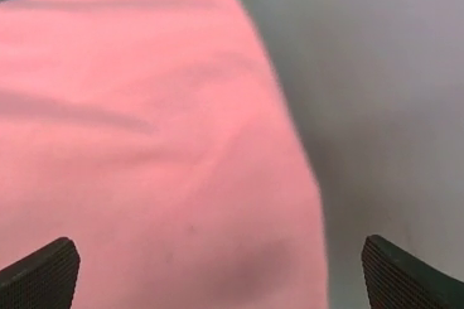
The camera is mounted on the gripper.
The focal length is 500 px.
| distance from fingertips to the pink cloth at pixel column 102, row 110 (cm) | 10 |
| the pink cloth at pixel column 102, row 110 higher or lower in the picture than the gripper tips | higher |
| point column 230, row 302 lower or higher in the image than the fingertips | lower |
